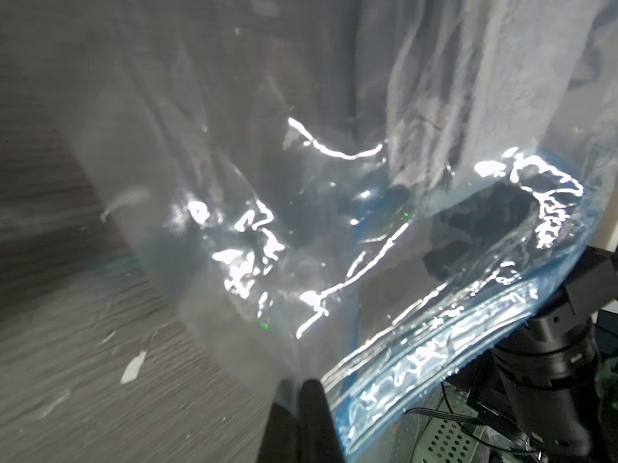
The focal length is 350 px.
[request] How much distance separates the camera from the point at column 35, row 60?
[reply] 3.0 inches
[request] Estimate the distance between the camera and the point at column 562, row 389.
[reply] 8.6 inches
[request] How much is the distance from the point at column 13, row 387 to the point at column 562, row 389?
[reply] 10.4 inches
